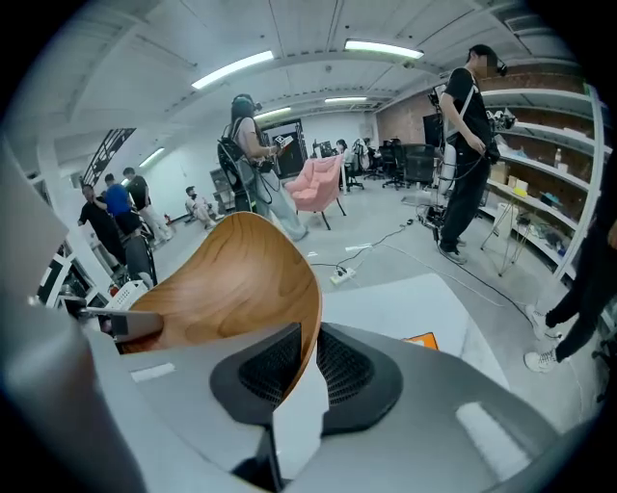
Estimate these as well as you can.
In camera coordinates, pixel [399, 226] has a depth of 157cm.
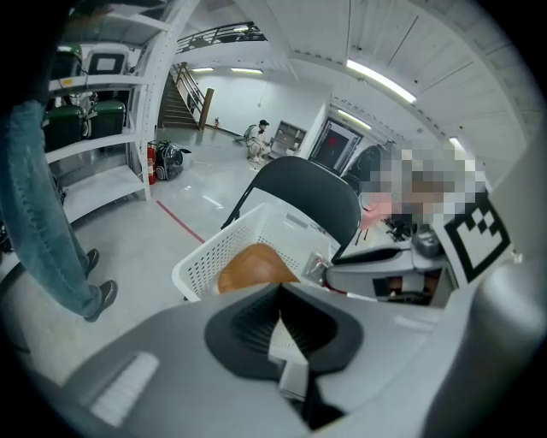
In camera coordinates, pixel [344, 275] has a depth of 12cm.
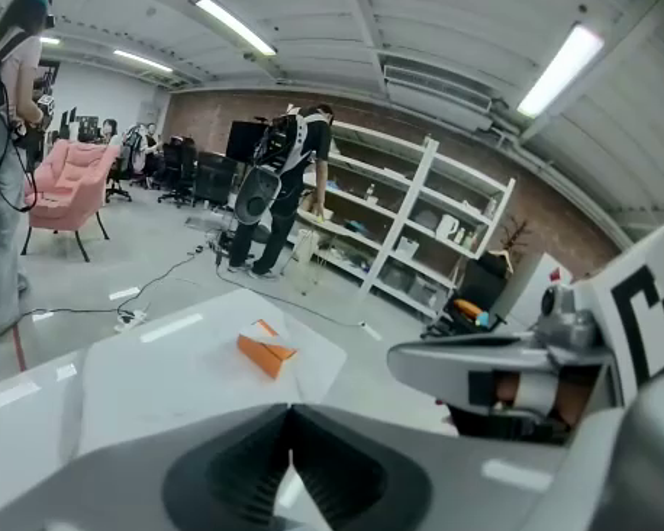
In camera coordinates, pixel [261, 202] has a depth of 157cm.
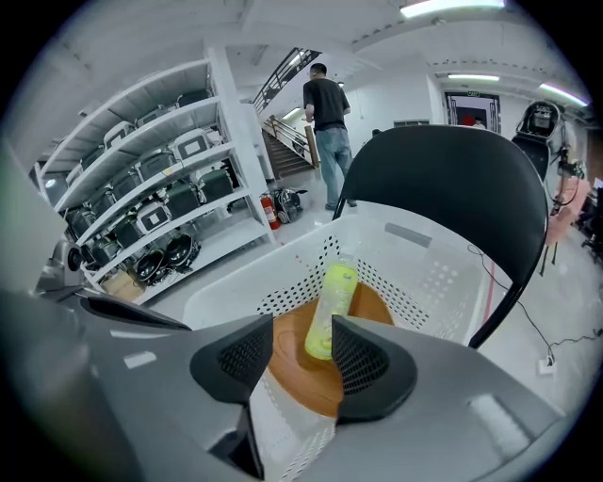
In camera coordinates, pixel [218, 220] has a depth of 180cm.
